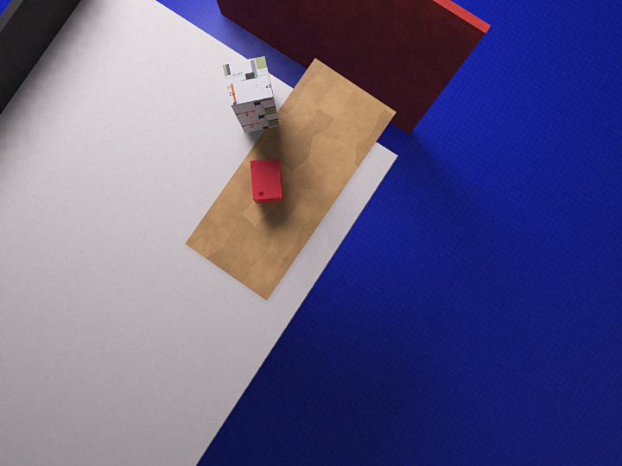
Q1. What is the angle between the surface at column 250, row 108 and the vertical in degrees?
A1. 0

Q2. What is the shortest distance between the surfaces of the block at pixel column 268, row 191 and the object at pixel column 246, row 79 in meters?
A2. 0.08

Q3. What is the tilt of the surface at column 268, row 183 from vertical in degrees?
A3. 90

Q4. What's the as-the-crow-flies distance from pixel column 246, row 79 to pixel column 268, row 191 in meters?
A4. 0.24

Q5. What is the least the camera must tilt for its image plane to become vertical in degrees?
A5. 86

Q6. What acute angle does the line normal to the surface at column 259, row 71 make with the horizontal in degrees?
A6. 90

